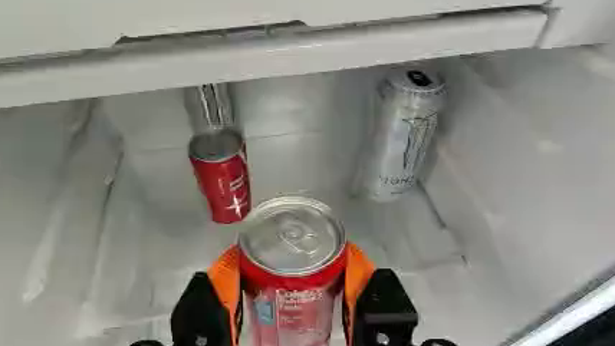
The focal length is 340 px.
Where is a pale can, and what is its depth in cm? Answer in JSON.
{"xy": [403, 135], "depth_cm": 33.4}
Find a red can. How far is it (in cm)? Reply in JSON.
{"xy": [292, 299], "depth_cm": 17.3}
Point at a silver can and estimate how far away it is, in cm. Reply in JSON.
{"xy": [209, 105], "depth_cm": 37.9}
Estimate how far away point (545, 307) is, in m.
0.269
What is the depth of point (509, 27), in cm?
17.5
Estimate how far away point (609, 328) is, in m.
0.227
